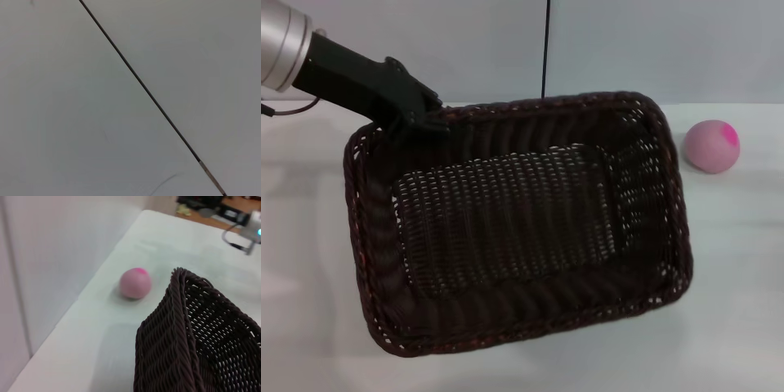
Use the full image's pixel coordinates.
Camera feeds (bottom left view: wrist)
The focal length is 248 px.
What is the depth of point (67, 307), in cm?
46.6
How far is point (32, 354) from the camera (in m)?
0.388
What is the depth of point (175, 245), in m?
0.687
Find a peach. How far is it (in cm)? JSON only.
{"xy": [135, 283], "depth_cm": 47.8}
